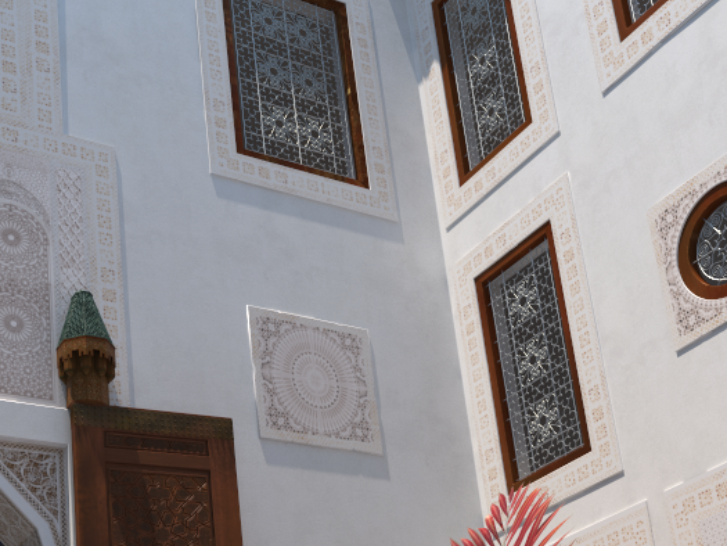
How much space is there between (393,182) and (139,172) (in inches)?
49.1

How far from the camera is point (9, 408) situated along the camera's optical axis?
392cm

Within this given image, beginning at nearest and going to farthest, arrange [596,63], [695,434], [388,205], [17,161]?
[695,434] → [17,161] → [596,63] → [388,205]

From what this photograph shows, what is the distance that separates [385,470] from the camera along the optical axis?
185 inches

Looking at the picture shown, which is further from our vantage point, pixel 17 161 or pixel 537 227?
pixel 537 227

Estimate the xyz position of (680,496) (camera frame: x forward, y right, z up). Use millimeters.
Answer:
(4050, 1059, -736)

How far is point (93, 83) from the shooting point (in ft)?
15.9

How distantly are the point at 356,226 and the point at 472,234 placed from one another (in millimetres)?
497

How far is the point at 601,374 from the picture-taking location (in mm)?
4497

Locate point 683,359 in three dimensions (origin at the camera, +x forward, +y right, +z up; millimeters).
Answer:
(4198, 1076, -295)

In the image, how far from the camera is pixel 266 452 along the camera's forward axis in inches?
175

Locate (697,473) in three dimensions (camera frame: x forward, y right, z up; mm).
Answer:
(4028, 1102, -653)

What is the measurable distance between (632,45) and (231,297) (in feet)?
5.60

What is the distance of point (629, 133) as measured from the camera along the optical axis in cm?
468

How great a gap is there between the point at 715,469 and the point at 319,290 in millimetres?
1752

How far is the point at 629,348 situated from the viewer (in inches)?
174

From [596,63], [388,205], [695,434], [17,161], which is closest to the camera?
[695,434]

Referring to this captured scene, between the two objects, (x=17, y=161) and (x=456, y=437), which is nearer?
(x=17, y=161)

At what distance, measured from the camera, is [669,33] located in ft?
15.2

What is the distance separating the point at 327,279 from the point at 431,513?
1036 mm

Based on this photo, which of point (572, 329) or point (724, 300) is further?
point (572, 329)

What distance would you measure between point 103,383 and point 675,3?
2.38 metres

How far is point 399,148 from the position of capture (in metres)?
5.65
